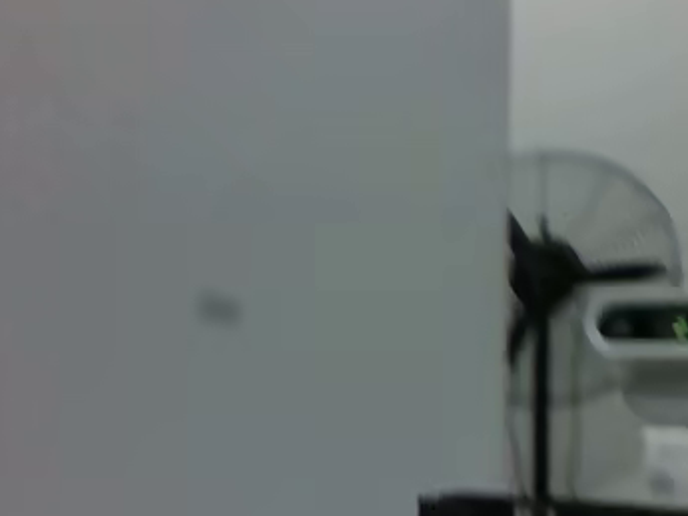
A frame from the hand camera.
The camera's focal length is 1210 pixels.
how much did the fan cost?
can't tell from a photo
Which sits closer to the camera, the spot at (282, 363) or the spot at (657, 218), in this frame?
the spot at (282, 363)
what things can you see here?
a big grey surface, a black fan, a white device with a dark display, a pale wall
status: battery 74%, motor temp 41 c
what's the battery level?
74%
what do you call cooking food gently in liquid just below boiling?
simmering
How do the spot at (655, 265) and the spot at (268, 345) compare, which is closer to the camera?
the spot at (268, 345)
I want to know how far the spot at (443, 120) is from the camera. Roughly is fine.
about 82 cm
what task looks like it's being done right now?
no clear task is visible, since a plain grey surface blocks most of the view.
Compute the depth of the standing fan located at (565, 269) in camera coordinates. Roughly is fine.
about 231 cm
